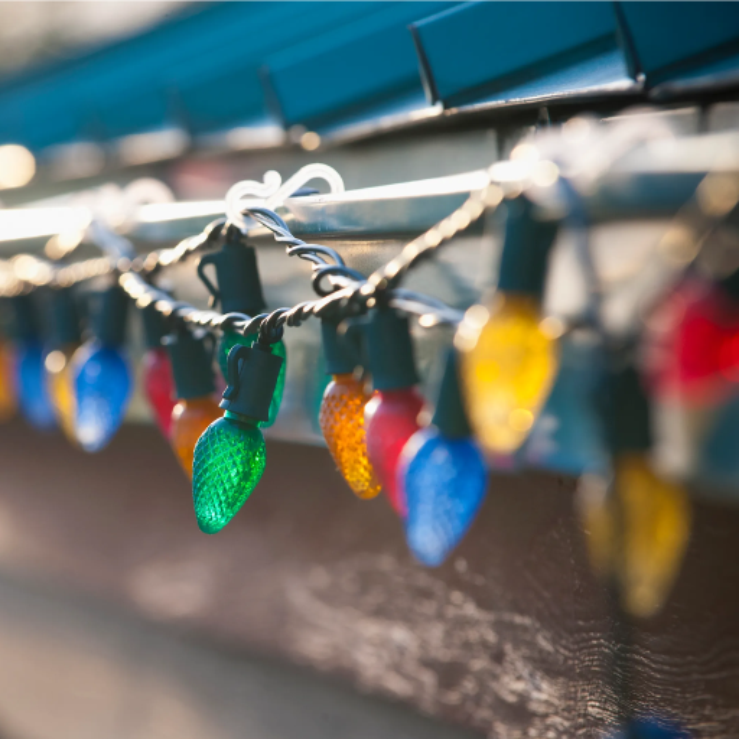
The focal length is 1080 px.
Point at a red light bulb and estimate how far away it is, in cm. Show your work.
Position in the image: (391, 436)
Edges: (394, 390), (399, 514)
Size in pixels = √((399 - 394)² + (514 - 390)²) = 124 px
Actual size ≈ 3.0 cm
Distance from the camera = focal length × actual size / size in pixels = 1080 × 3.0 / 124 = 26.1 cm
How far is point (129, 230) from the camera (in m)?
0.360
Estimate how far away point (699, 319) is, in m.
0.205
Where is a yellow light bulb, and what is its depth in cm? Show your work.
Position in the image: (638, 533)
Edges: (630, 453), (645, 617)
Size in pixels = √((645 - 630)² + (617 - 453)²) = 165 px
Actual size ≈ 3.5 cm
Distance from the camera = focal length × actual size / size in pixels = 1080 × 3.5 / 165 = 22.9 cm
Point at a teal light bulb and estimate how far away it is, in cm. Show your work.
Position in the image: (225, 469)
Edges: (207, 533), (241, 419)
Size in pixels = √((241 - 207)² + (533 - 419)²) = 119 px
Actual size ≈ 2.9 cm
Distance from the camera = focal length × actual size / size in pixels = 1080 × 2.9 / 119 = 26.3 cm
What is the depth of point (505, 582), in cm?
37.2
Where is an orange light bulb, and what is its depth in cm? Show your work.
Position in the image: (348, 433)
Edges: (337, 374), (361, 497)
Size in pixels = √((361 - 337)² + (497 - 374)²) = 125 px
Actual size ≈ 3.2 cm
Distance from the camera = focal length × actual size / size in pixels = 1080 × 3.2 / 125 = 27.6 cm
